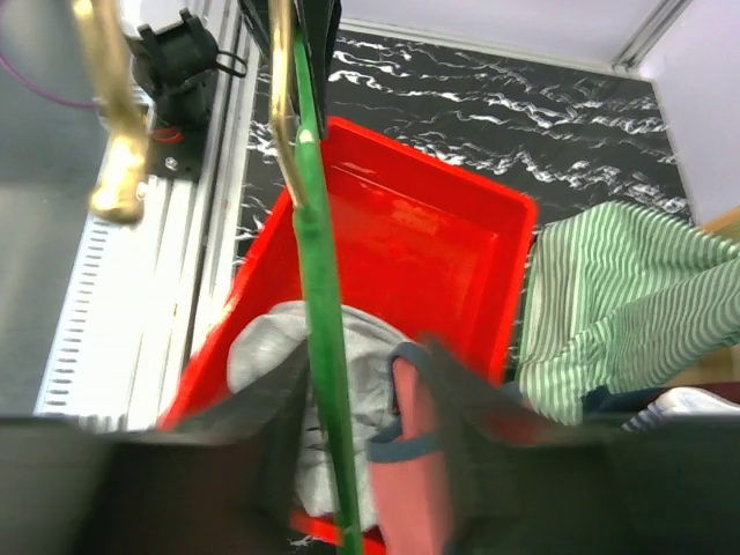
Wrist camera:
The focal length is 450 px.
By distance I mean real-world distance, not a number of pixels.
(1) What distance is there between pixel x=459, y=334 and pixel x=530, y=98?
Solution: 0.45 m
(2) So how far away from us is pixel x=378, y=161 in this picture?
Solution: 0.58 m
(3) Length of the straight line joining pixel x=378, y=161 and pixel x=145, y=384?
Solution: 0.38 m
(4) What is the distance between the camera and pixel x=459, y=334?
Solution: 0.57 m
